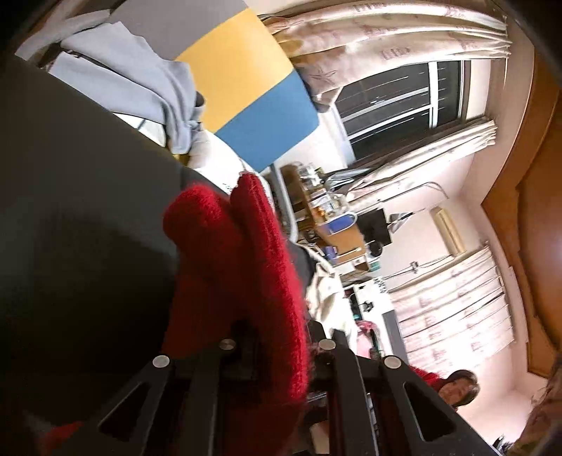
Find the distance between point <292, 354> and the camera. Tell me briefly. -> From the viewpoint of this photo, point <292, 354> is 2.7 in away.
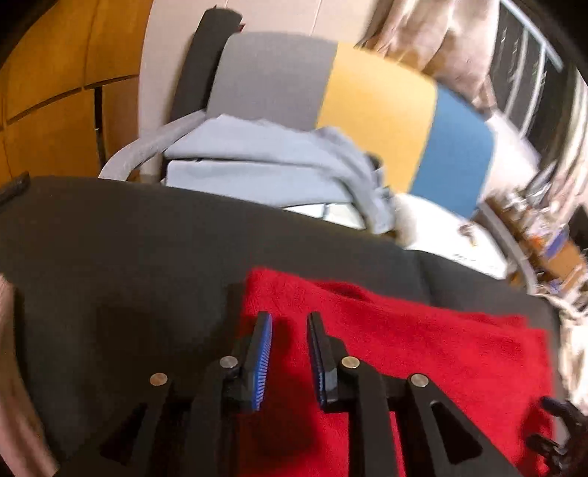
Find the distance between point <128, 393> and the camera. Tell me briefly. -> From the viewpoint of this photo, point <128, 393> is 3.7 in away.
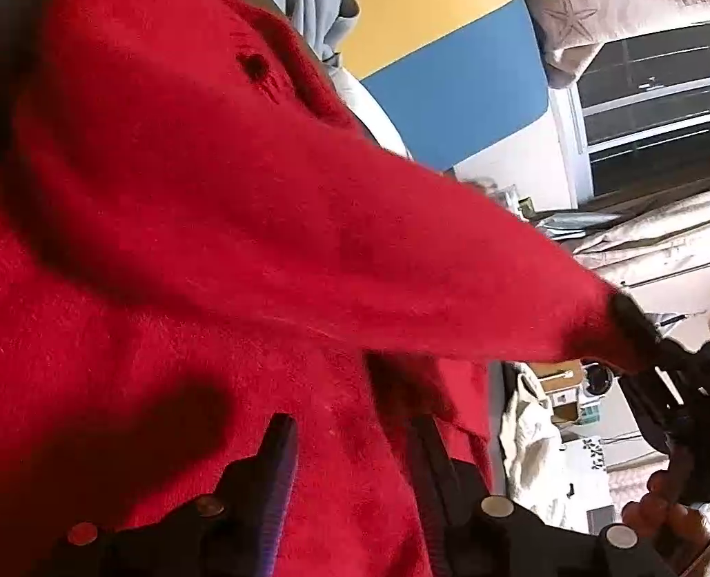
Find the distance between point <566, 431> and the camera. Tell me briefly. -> From the viewpoint of this photo, point <566, 431> is 111.7 in away.
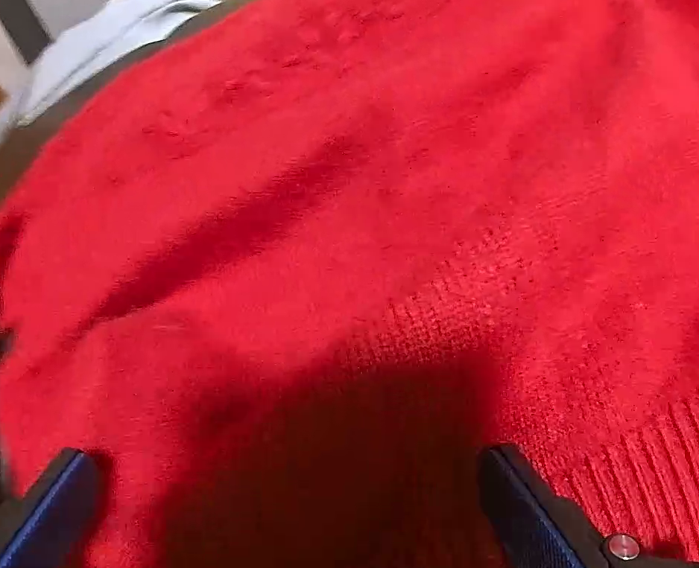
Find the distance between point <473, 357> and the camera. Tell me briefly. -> From the viewpoint of this photo, point <473, 357> is 5.0 in away.
